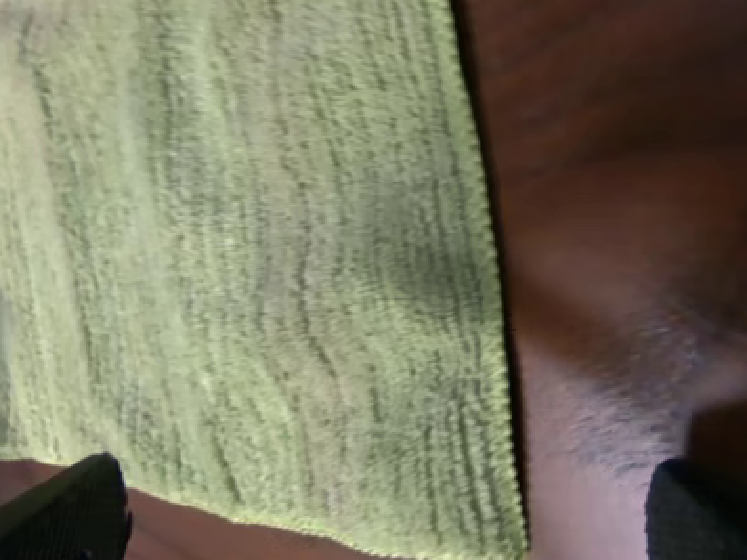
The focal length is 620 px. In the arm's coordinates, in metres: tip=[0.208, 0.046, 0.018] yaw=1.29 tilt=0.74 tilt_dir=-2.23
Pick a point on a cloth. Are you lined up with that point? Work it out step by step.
Cloth: pixel (214, 146)
Spot straight below the gripper: (479, 444)
Gap right in the picture: about -0.087 m
Gap up in the picture: about 0.057 m
Picture right, in the arm's axes = (cos(yaw), sin(yaw)) = (cos(1.29), sin(1.29)) = (0.277, 0.961)
Picture up, in the arm's axes = (-sin(yaw), cos(yaw)) = (-0.961, 0.277)
Move = gap right * picture right + gap up * picture up = -0.087 * (0.277, 0.961) + 0.057 * (-0.961, 0.277) = (-0.079, -0.068) m
Goal = tip + move = (0.208, 0.046) + (-0.079, -0.068) = (0.129, -0.022) m
Length of the move = sqrt((-0.079)^2 + (-0.068)^2) = 0.104 m
Lined up (within 0.02 m)? 0.104 >= 0.02, so no
